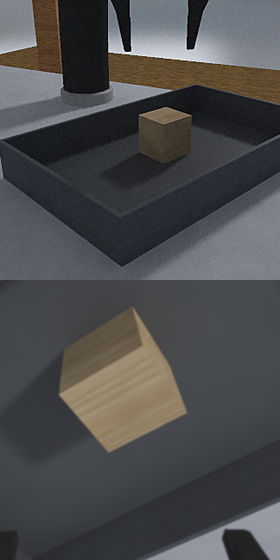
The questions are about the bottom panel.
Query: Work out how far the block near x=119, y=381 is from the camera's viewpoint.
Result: 17.1 cm
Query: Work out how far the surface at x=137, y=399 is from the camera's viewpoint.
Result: 17.8 cm
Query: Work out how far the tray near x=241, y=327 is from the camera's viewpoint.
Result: 21.5 cm
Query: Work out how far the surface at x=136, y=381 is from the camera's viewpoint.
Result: 17.2 cm
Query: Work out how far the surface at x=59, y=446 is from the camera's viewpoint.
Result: 25.1 cm
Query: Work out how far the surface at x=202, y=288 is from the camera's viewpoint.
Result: 19.8 cm
